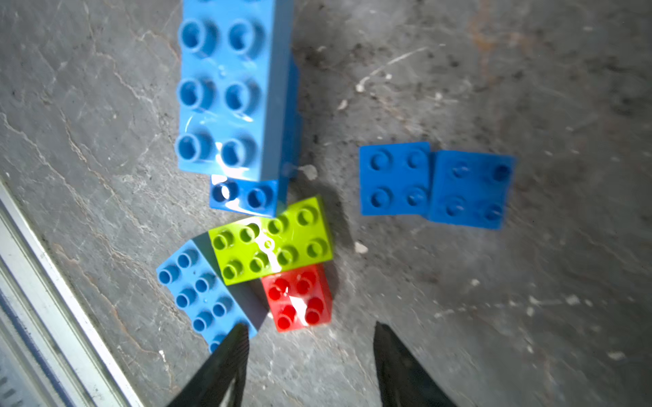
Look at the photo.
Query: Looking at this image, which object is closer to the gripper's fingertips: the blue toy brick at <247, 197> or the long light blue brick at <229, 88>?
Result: the blue toy brick
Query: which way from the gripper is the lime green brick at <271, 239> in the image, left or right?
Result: left
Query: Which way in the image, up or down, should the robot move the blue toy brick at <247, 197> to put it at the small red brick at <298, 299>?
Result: down
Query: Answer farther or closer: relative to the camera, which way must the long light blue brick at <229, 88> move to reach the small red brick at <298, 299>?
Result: farther
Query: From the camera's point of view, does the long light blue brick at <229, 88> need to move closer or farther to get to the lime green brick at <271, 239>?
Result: farther
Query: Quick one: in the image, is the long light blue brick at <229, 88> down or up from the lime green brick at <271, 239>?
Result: up
